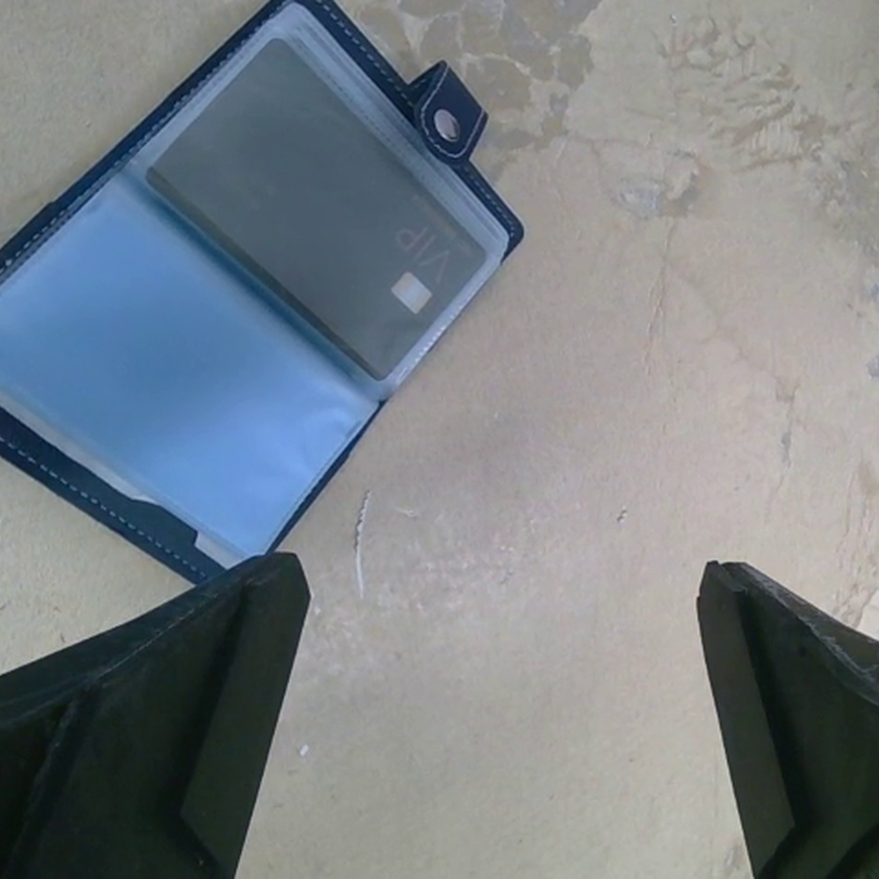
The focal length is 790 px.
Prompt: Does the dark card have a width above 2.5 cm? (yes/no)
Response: Yes

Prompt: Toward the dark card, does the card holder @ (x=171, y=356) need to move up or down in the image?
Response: up

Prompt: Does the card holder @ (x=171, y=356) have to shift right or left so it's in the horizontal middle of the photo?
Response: right

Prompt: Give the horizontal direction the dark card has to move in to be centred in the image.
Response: right

